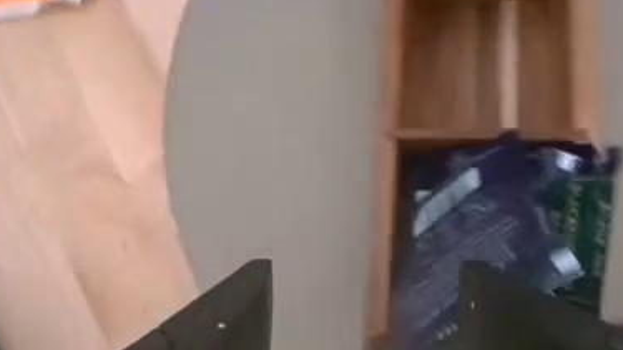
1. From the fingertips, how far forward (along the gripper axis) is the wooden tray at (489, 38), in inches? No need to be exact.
The fingertips would draw level with the wooden tray at (489, 38) after a forward move of 6 in.
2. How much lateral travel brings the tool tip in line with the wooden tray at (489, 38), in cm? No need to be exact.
The off-center distance of the wooden tray at (489, 38) from the gripper centerline is 7 cm right.
